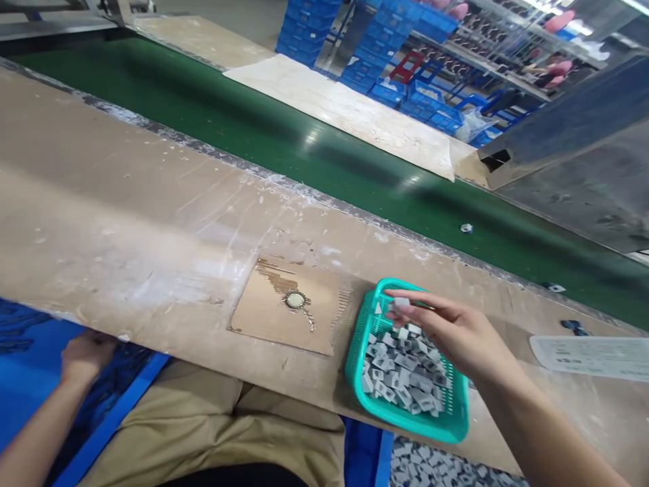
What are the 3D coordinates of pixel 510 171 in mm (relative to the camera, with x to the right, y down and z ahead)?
(602, -320, 876)

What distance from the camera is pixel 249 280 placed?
0.990ft

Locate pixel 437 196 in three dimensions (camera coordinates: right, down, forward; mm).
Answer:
(305, -175, 691)

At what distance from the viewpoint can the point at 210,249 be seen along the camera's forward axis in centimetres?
29.6

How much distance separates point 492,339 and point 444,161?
820 mm

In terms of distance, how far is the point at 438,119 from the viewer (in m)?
2.88

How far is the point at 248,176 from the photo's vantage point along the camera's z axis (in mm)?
405

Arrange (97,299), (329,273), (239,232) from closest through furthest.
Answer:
(97,299) → (239,232) → (329,273)

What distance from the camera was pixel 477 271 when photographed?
0.56 m

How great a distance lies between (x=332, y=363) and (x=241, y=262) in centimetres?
22.4

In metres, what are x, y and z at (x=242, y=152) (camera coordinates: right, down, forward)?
(-0.174, -0.255, 0.429)

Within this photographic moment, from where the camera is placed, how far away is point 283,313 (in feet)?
0.98

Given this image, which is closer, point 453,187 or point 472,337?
point 472,337

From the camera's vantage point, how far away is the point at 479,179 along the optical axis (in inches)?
35.63

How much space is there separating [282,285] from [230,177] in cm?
28.3

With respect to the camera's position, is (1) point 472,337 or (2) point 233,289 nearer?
(1) point 472,337

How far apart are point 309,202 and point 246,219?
14.5cm

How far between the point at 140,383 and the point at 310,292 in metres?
0.29

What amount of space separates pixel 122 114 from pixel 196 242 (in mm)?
383

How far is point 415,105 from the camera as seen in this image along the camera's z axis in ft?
8.97

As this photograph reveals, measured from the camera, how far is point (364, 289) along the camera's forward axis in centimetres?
39.1

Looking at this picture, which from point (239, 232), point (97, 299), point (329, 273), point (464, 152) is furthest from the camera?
point (464, 152)

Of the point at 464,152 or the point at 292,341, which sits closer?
the point at 292,341
